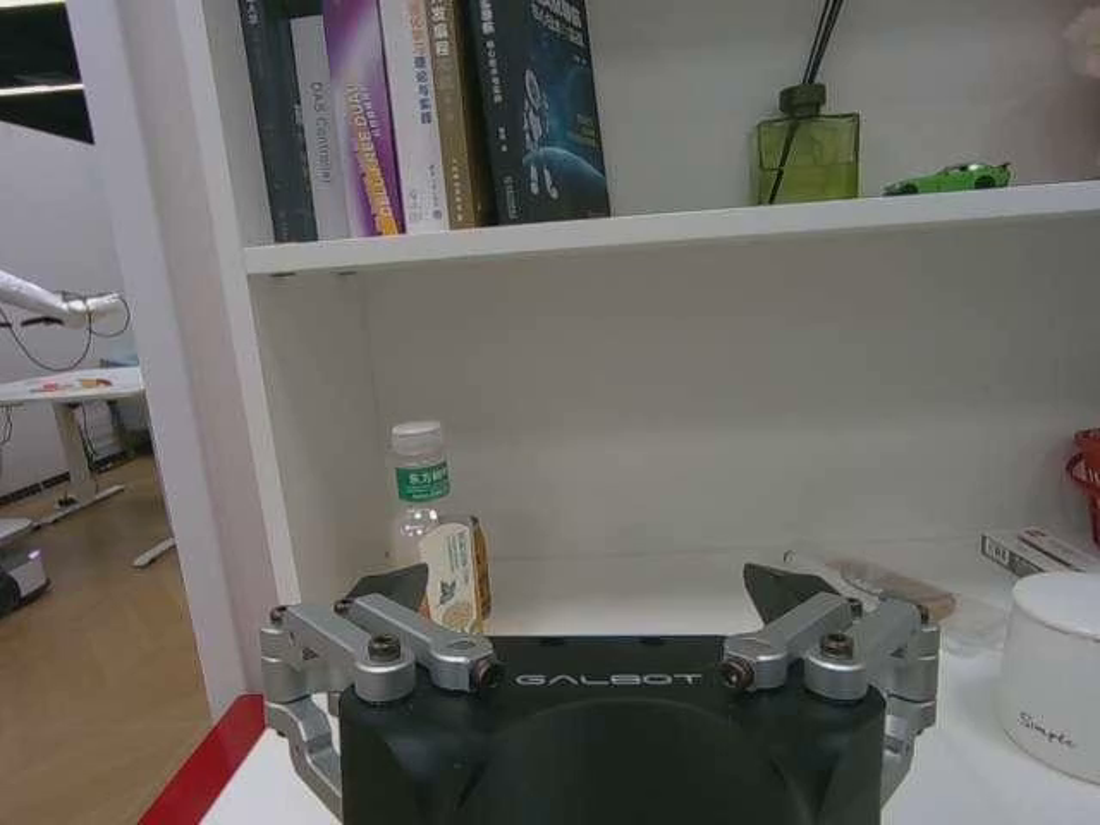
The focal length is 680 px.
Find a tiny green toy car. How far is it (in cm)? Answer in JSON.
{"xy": [965, 176], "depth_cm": 47.4}
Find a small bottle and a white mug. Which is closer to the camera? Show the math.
Small bottle: at (808, 150), depth ≈ 61.5 cm
White mug: at (1049, 696), depth ≈ 39.8 cm
Comparison: 39.8 < 61.5
Closer: white mug
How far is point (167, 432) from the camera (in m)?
0.754
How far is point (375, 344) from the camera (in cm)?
71.7
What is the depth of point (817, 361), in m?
0.695
